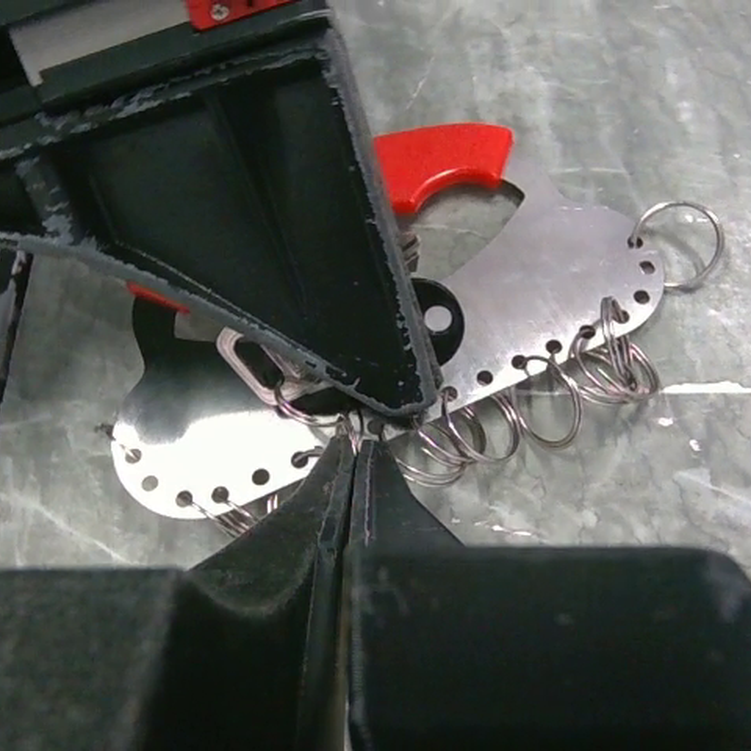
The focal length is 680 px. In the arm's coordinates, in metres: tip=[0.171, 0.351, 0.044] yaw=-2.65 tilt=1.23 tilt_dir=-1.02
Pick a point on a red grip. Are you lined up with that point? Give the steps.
Red grip: pixel (434, 157)
Going straight down, the gripper lands at: (389, 485)
Offset right in the image ≈ 0.015 m
Offset up in the image ≈ 0.096 m
Image right, in the arm's axes = (cos(yaw), sin(yaw)) = (cos(-2.65), sin(-2.65)) = (-0.882, -0.472)
Image up, in the arm's axes = (-sin(yaw), cos(yaw)) = (0.472, -0.882)
Move = offset right · image right + offset up · image up = 0.015 · (-0.882, -0.472) + 0.096 · (0.472, -0.882) = (0.032, -0.092) m
Goal = tip + move = (0.171, 0.351) + (0.032, -0.092) = (0.203, 0.259) m
Length of the move = √(0.032² + (-0.092)²) = 0.097 m
Lined up (within 0.02 m)? 0.097 ≥ 0.02, so no
